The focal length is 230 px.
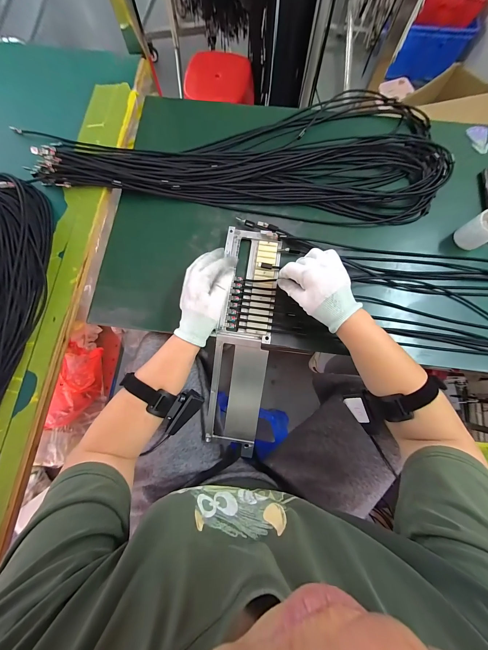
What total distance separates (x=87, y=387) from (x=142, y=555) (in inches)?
21.43

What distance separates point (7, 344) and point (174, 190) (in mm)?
378

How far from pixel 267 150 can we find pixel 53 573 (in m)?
0.629

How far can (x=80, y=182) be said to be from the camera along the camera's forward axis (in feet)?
1.403

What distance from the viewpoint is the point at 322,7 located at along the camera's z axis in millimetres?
548

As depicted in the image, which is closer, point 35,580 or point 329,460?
point 35,580

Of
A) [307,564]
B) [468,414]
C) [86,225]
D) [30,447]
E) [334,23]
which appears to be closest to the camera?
[307,564]

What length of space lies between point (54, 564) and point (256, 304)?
0.355 m

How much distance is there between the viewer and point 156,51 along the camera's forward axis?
1.388m

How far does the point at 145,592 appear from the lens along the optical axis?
6.73 inches

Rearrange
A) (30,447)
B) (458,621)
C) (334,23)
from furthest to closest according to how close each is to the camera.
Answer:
(334,23)
(30,447)
(458,621)

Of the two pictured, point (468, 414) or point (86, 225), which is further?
point (468, 414)

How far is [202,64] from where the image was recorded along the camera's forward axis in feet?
3.075

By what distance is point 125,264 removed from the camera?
0.426 meters

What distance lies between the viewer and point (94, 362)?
2.001 feet

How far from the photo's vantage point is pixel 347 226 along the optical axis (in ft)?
1.471

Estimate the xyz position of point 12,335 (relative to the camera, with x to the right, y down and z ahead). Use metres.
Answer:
(-0.361, 0.016, 0.364)

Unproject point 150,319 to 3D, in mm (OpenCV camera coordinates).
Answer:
(-164, -10, 408)

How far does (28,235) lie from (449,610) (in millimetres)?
626

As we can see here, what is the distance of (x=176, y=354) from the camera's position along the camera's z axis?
34.1cm

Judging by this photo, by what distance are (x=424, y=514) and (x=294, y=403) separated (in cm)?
89.6

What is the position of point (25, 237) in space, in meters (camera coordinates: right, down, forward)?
(-0.345, -0.139, 0.370)

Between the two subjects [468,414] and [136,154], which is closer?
[136,154]
